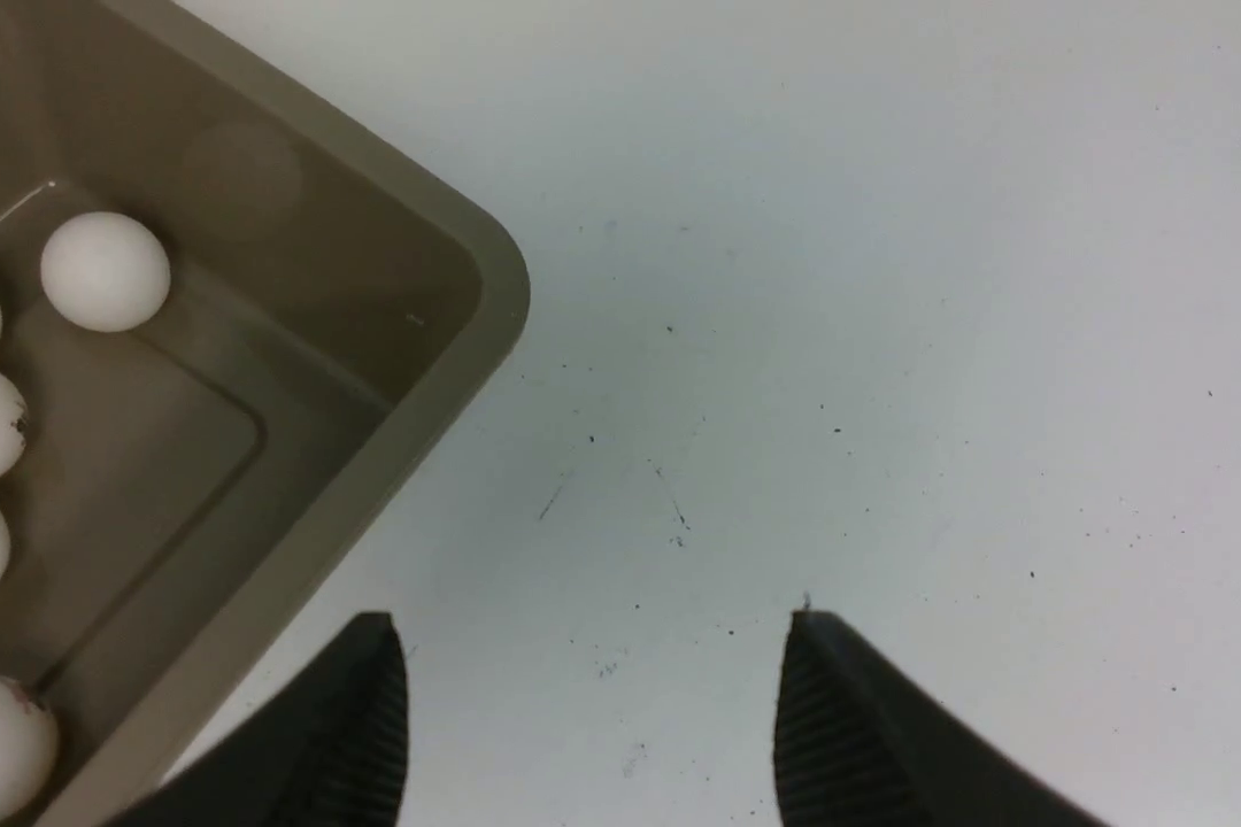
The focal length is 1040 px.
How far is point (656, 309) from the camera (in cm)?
42.5
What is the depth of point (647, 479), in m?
0.39
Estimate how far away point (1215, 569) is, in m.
0.42
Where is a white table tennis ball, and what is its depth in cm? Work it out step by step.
Position in the image: (106, 265)
Endpoints: (105, 213), (105, 331)
Span in pixels = 331 - 213 = 118 px
Actual span: about 3.9 cm
Distance = focal length * actual span / span in pixels = 1040 * 3.9 / 118 = 34.4 cm
